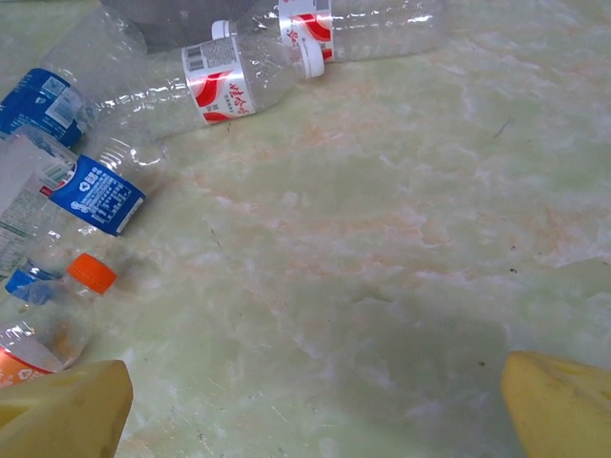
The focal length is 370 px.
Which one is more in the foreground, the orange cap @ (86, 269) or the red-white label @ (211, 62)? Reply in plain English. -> The orange cap, it seems.
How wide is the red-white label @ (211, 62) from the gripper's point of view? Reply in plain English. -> Roughly 47 mm.
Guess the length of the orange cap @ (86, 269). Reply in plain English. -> Looks like 31 mm.
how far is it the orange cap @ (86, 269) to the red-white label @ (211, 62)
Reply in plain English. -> Roughly 195 mm.
